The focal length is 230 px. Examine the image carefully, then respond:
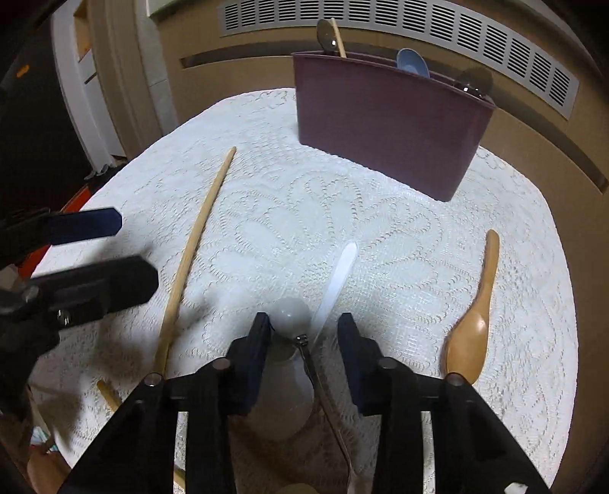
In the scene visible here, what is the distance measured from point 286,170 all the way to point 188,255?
0.383 ft

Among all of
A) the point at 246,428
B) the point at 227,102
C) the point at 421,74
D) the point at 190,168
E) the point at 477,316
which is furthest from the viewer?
the point at 227,102

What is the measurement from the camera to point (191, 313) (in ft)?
0.422

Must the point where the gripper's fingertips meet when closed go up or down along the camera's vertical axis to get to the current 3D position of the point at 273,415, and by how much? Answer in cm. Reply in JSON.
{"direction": "down", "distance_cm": 4.2}

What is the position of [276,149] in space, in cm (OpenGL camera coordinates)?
(-2.8, 11.5, -23.0)

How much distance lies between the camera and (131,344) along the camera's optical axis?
0.371 feet

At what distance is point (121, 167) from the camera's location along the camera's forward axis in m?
1.132

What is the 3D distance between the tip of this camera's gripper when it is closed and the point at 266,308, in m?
0.023

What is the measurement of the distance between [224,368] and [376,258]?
11.4 cm

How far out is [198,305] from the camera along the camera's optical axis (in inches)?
5.20

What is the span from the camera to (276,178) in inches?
7.91

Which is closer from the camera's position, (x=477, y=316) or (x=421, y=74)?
(x=477, y=316)

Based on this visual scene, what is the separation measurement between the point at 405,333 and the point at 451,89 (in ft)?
0.564

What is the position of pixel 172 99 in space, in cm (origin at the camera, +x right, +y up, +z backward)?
(-33.2, 40.2, -42.6)

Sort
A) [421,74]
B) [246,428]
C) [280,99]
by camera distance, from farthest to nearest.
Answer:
1. [280,99]
2. [421,74]
3. [246,428]

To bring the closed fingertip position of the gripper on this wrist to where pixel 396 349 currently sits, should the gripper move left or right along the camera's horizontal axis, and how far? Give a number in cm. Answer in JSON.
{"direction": "right", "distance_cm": 5.0}

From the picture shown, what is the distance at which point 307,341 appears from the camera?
11.7 centimetres

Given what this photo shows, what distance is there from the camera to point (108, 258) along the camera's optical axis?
0.153 meters

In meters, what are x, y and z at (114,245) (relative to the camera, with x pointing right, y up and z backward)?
(-0.171, 0.011, -0.162)

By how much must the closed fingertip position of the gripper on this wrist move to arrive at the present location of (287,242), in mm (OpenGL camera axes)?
(-12, 47, -29)

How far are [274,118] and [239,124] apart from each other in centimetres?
4.9

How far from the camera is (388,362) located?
7.9 centimetres

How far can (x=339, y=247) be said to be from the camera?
15.5 centimetres

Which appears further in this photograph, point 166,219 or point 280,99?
point 280,99

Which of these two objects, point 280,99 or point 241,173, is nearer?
point 241,173

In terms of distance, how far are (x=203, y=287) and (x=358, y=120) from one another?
0.608ft

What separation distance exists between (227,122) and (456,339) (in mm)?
362
